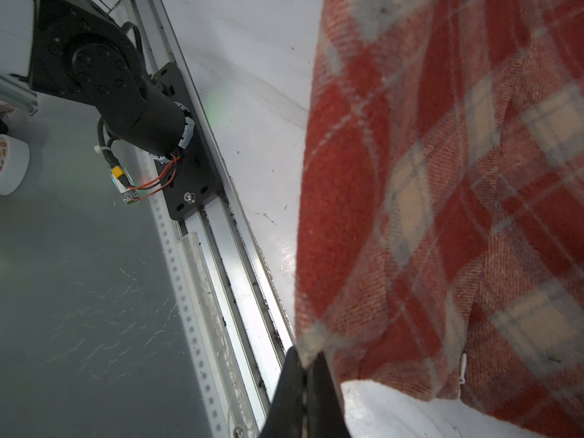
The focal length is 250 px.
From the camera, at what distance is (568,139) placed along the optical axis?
0.541ft

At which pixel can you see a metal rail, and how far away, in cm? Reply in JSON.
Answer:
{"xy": [237, 272], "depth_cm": 25.5}

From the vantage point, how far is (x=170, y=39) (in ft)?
1.203

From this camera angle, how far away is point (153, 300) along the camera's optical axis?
0.285 metres

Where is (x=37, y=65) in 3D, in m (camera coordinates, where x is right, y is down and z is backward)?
(-0.169, -0.095, -0.173)

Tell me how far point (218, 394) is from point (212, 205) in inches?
6.92

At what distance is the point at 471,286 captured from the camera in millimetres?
163

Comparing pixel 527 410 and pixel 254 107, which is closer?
pixel 527 410

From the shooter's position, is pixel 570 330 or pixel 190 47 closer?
pixel 570 330

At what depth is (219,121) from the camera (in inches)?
11.84

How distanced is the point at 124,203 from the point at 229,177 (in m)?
0.159

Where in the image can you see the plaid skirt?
[476,209]

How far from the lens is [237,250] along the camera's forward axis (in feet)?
0.851

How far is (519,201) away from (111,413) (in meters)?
0.432

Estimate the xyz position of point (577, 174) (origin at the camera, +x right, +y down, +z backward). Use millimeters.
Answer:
(201, -29, -161)

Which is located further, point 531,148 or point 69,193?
point 69,193

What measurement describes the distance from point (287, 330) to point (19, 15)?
272 millimetres

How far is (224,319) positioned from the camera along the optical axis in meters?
0.249

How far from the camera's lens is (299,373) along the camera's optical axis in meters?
0.078
